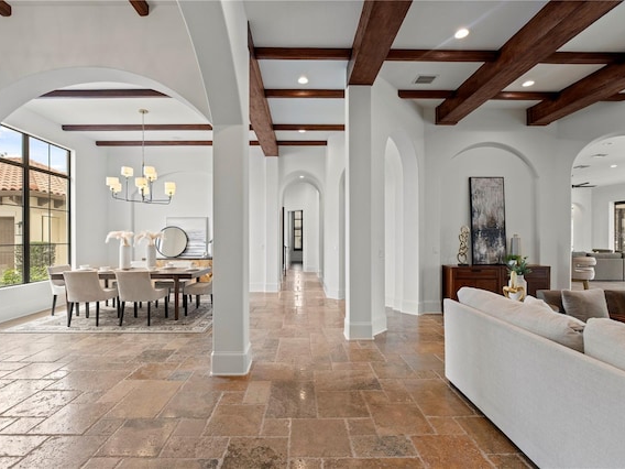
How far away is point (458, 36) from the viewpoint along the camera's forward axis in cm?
367

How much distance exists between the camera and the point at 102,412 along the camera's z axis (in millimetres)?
2457

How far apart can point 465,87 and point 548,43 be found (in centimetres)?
139

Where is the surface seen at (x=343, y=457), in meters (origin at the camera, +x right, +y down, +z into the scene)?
(0.17, 1.24, 1.99)

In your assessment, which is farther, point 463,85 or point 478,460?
point 463,85

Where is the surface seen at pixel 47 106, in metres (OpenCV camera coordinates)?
(-4.26, -2.06, 5.59)

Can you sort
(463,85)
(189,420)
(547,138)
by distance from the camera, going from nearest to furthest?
1. (189,420)
2. (463,85)
3. (547,138)

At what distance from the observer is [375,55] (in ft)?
11.7

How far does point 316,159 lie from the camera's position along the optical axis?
808 centimetres

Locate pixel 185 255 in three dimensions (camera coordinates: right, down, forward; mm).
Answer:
(-3103, 524, 8584)

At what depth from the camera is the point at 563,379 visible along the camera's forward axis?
1.69 metres

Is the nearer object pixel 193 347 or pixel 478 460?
pixel 478 460

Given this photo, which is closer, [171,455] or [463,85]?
[171,455]

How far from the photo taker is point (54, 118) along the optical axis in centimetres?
616

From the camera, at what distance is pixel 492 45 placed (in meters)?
3.91

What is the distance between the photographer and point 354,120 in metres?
4.31

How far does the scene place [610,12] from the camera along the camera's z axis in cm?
335

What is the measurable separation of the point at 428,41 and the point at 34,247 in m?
6.83

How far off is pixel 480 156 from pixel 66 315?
721 cm

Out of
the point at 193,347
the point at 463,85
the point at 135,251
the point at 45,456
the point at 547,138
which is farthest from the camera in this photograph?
the point at 135,251

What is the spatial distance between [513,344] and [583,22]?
2.87 metres

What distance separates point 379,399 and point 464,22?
11.4 ft

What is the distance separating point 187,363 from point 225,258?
1.15 metres
